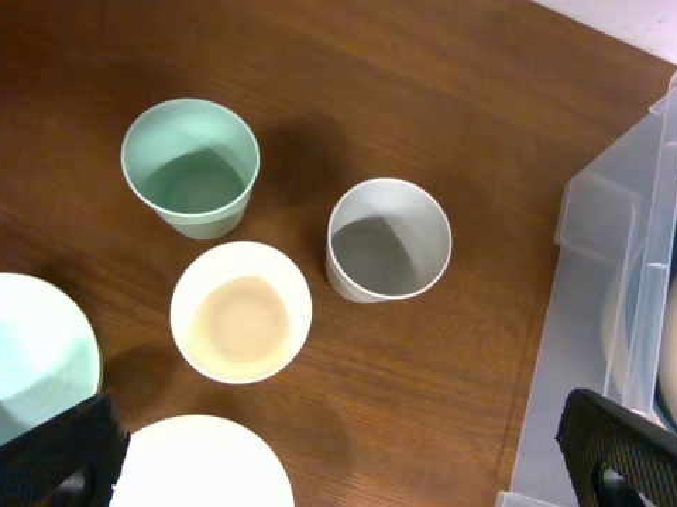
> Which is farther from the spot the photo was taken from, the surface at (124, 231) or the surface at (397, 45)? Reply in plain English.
The surface at (397, 45) is further away.
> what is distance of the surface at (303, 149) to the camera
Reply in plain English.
Maybe 37.8 centimeters.
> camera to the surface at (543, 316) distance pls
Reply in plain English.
Approximately 37.4 centimeters.
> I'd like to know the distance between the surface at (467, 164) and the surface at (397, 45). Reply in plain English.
That's roughly 13.0 centimeters.
